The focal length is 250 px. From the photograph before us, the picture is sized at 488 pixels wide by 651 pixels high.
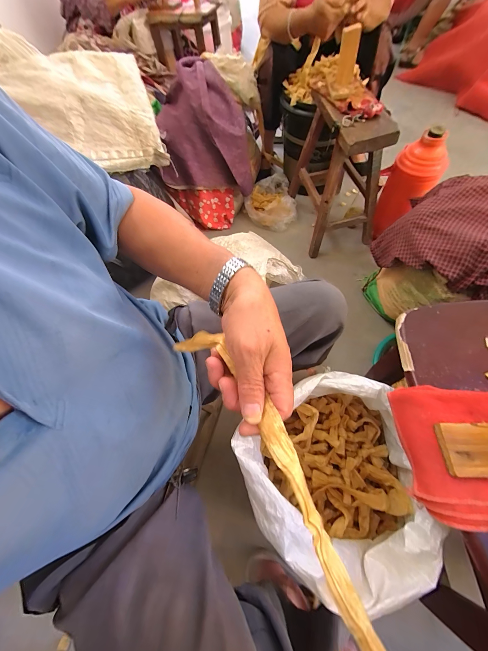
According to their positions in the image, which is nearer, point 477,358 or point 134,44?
point 477,358

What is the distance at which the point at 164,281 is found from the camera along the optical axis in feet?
2.513

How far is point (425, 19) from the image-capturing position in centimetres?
172.8

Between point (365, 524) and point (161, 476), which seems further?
point (365, 524)

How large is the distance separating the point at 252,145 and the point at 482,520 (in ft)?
4.587

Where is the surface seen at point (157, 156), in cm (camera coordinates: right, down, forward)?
(-25.3, -49.6, 74.1)

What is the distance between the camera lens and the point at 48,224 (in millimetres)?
198

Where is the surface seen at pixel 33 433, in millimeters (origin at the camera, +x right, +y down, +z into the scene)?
(-145, 75, 174)

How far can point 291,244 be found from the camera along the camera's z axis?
1.138 metres

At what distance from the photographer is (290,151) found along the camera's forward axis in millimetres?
1118

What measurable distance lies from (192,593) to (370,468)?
37.3 centimetres

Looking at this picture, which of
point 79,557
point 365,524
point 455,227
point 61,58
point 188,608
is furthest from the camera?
point 61,58

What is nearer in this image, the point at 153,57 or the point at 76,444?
the point at 76,444

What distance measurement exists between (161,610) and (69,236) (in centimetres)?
37.7

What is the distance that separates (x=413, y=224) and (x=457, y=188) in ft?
0.430

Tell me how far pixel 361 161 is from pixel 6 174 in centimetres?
150.2

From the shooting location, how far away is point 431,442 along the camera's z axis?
33.7 cm

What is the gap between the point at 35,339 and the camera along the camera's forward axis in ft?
0.557

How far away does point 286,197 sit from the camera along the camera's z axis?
1.115 meters

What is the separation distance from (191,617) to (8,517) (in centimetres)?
21.4

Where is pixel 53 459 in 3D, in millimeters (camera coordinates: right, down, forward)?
(-144, 101, 191)

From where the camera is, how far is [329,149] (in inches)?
40.74

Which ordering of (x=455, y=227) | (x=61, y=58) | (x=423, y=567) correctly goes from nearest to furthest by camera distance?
1. (x=423, y=567)
2. (x=455, y=227)
3. (x=61, y=58)
